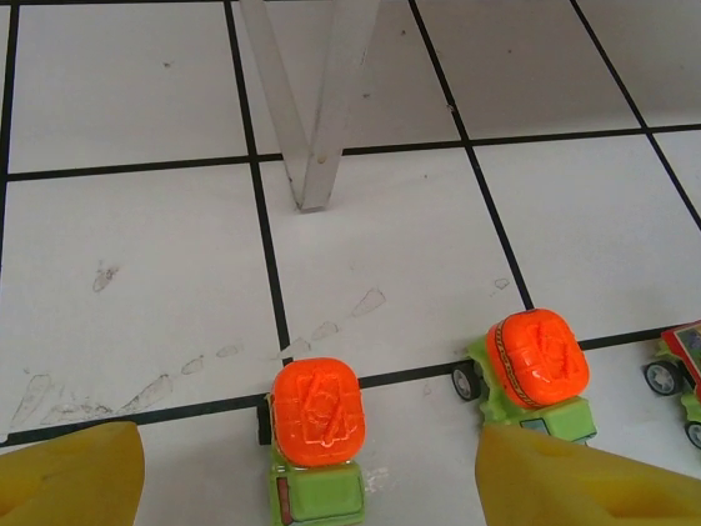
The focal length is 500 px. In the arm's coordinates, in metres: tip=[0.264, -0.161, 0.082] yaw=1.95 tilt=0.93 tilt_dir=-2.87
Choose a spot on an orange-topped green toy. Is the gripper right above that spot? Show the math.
Orange-topped green toy: pixel (311, 424)
Spot straight below the gripper: (283, 466)
Offset right in the image ≈ 0.006 m
Offset up in the image ≈ 0.010 m
Image right, in the arm's axes = (cos(yaw), sin(yaw)) = (cos(1.95), sin(1.95)) = (-0.370, 0.929)
Image up, in the arm's axes = (-sin(yaw), cos(yaw)) = (-0.929, -0.370)
Move = offset right * image right + offset up * image up = 0.006 * (-0.370, 0.929) + 0.010 * (-0.929, -0.370) = (-0.012, 0.002) m
New position = tip + move = (0.264, -0.161) + (-0.012, 0.002) = (0.252, -0.159) m
Length of the move = sqrt((-0.012)^2 + 0.002^2) = 0.012 m
Lined up (within 0.02 m)? 0.012 < 0.02, so yes
